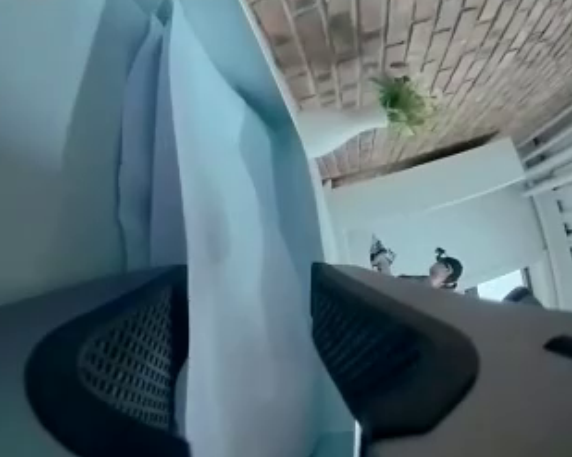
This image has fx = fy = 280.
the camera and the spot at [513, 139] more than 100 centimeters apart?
yes
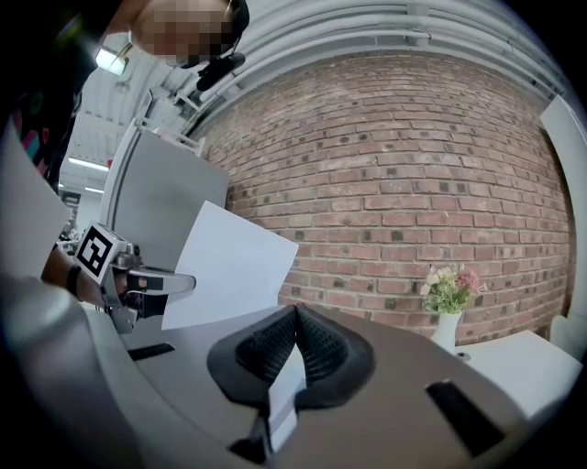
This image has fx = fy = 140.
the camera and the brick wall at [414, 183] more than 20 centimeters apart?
yes
